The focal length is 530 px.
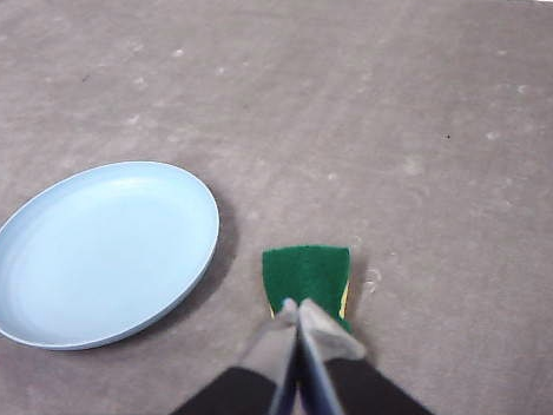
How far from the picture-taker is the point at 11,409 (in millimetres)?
389

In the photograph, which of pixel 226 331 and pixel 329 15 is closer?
pixel 226 331

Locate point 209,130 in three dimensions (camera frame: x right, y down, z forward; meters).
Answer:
(-0.073, -0.084, 0.582)

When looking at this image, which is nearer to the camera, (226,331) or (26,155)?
(226,331)

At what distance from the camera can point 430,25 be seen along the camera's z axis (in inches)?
26.01

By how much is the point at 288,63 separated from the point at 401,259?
1.073 ft

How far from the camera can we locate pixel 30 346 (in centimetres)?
39.3

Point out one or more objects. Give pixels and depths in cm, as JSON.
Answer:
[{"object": "plate", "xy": [99, 252], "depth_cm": 47.5}, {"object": "cloth", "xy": [307, 275], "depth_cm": 38.5}]

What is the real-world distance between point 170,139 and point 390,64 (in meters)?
0.266

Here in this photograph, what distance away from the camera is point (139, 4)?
0.830 meters

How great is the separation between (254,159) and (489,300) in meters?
0.262

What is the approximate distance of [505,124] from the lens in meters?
0.514

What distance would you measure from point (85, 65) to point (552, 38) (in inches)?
22.81

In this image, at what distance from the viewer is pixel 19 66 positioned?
743 mm

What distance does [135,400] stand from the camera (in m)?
0.378

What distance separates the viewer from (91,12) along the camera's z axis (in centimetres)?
83.4

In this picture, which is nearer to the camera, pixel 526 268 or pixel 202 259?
pixel 526 268

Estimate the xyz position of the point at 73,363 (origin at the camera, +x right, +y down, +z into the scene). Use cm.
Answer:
(-15.2, 11.8, 40.7)
